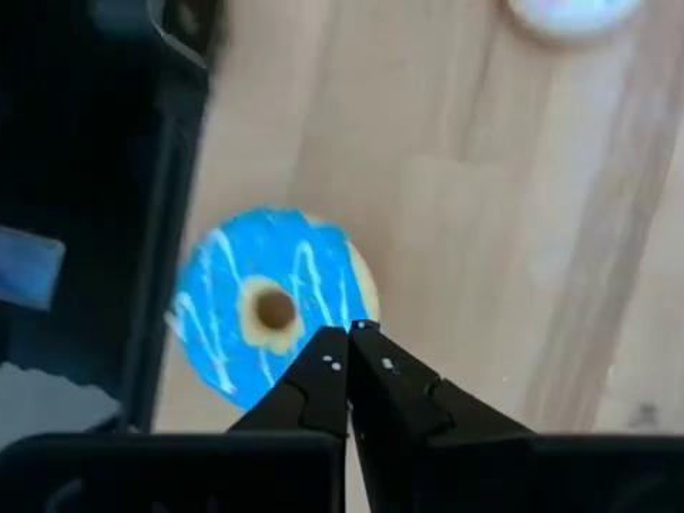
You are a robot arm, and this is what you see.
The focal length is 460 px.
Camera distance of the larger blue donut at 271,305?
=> The range from the camera to the larger blue donut at 271,305 is 18.6 cm.
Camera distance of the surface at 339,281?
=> The range from the camera to the surface at 339,281 is 17.1 cm.
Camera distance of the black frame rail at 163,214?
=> The range from the camera to the black frame rail at 163,214 is 20.6 cm.
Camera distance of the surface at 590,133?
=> The range from the camera to the surface at 590,133 is 18.3 cm.
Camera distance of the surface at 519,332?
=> The range from the camera to the surface at 519,332 is 19.2 cm.
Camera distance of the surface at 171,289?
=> The range from the camera to the surface at 171,289 is 20.9 cm.
